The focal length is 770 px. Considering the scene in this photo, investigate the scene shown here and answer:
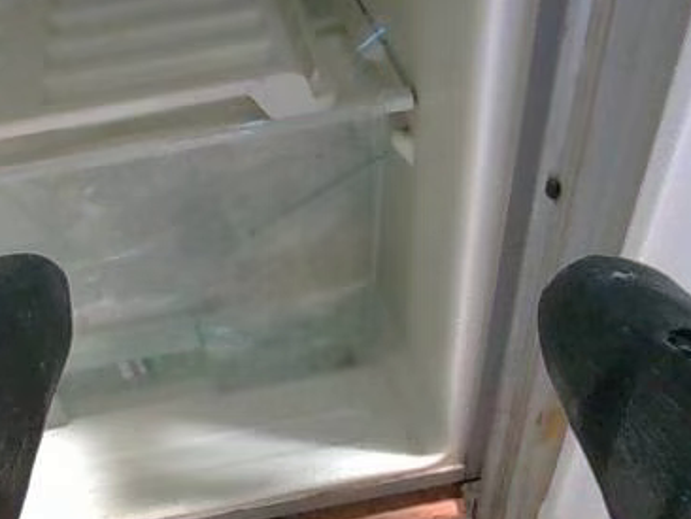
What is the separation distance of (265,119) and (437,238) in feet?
0.37

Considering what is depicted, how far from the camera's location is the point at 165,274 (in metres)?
0.46

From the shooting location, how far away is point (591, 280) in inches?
3.82

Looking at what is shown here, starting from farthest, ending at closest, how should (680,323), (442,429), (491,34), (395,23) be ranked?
(442,429), (395,23), (491,34), (680,323)

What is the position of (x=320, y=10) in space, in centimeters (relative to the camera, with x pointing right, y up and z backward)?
(-1.5, 13.9, -43.2)

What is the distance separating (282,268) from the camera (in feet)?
1.58

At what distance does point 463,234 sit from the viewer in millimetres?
381

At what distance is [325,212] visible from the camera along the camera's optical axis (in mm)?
453

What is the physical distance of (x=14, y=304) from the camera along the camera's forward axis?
8.1 cm

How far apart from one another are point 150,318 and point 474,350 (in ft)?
0.67

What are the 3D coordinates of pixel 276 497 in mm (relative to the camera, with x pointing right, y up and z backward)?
(-45, -154, -498)

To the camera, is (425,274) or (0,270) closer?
(0,270)

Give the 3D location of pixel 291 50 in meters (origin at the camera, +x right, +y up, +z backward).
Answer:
(-0.028, 0.107, -0.394)

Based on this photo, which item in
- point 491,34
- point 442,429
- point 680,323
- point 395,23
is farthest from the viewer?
point 442,429

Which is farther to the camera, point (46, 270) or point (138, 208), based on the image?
point (138, 208)

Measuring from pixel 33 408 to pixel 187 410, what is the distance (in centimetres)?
46.6

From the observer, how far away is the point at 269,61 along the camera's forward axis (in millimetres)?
387

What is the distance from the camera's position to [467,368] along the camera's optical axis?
43.5cm

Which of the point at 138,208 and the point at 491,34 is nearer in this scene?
the point at 491,34

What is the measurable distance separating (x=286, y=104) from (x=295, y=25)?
2.11 inches

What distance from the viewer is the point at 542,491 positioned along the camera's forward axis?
0.43 meters

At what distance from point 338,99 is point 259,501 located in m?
0.26

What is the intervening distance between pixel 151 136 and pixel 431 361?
22.0 centimetres
